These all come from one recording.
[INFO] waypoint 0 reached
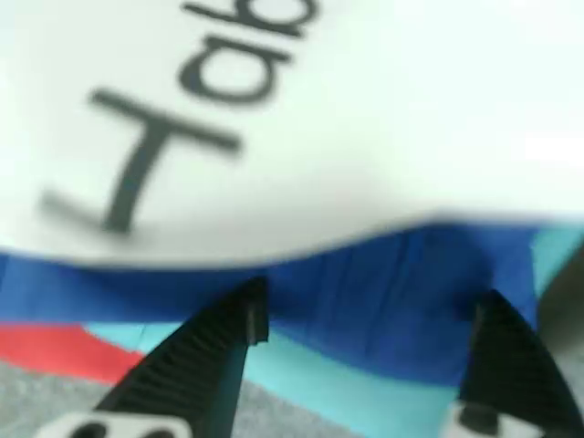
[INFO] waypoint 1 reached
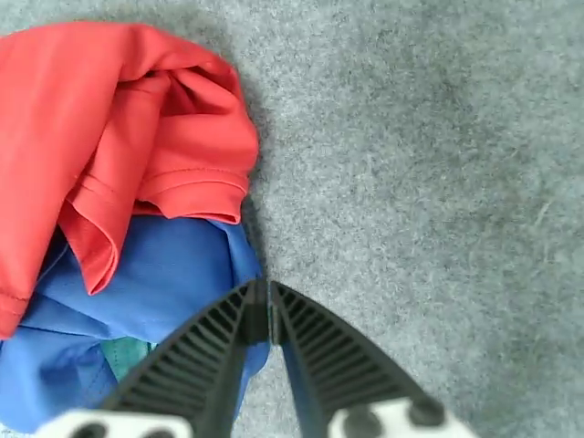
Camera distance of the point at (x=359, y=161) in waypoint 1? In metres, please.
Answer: 0.259
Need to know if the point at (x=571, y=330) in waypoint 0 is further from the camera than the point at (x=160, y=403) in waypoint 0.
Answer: Yes.
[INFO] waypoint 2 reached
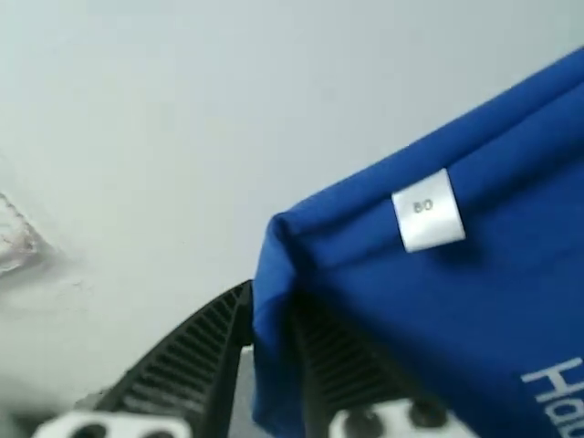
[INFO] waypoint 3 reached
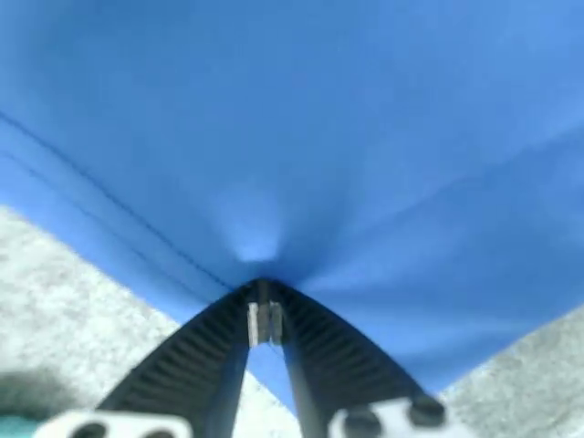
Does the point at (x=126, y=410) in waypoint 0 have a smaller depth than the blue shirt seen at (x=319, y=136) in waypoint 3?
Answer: Yes.
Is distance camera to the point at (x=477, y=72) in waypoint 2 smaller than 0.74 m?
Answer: Yes.
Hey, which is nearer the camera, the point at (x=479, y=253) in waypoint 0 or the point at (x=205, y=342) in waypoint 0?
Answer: point at (x=205, y=342) in waypoint 0
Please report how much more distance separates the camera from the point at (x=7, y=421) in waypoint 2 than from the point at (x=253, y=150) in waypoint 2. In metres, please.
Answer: 0.200
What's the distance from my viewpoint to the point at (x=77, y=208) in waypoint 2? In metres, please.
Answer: 0.489
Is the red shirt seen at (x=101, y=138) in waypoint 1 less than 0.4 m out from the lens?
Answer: Yes.
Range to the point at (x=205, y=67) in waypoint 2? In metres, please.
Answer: 0.415
